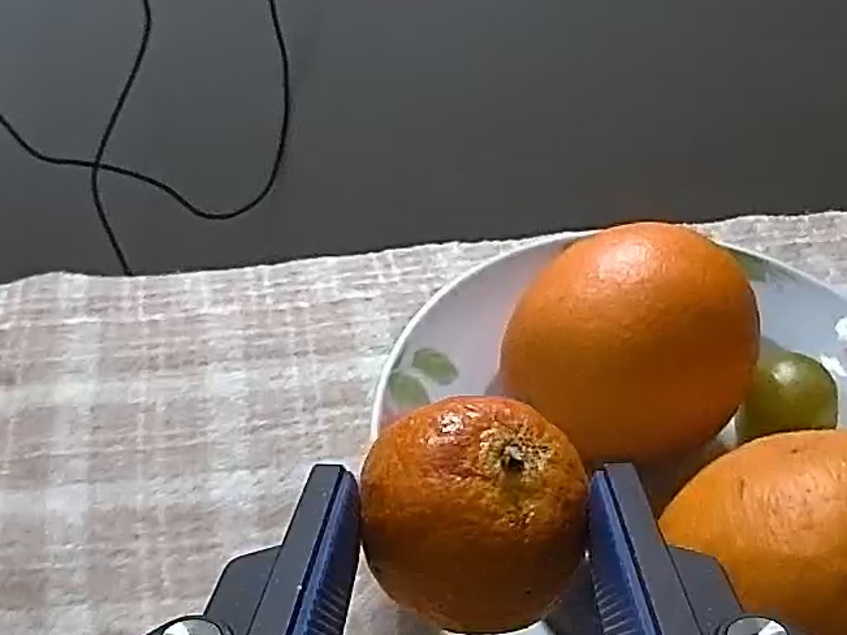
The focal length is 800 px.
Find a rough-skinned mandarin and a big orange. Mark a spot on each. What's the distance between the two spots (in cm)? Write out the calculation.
Rough-skinned mandarin: at (474, 513), depth ≈ 11.1 cm
Big orange: at (630, 337), depth ≈ 18.6 cm
Difference across the image ≈ 4.2 cm
Depth difference = 18.6 - 11.1 = 7.5 cm
Straight-line distance = √(difference across the image² + depth difference²) = √(4.2² + 7.5²) = 8.6 cm
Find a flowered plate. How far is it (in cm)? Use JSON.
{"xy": [419, 357], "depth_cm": 21.5}
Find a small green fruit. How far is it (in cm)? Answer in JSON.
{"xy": [790, 389], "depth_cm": 21.7}
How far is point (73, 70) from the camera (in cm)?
45.6
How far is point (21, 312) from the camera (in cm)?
24.6
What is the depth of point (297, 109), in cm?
55.0
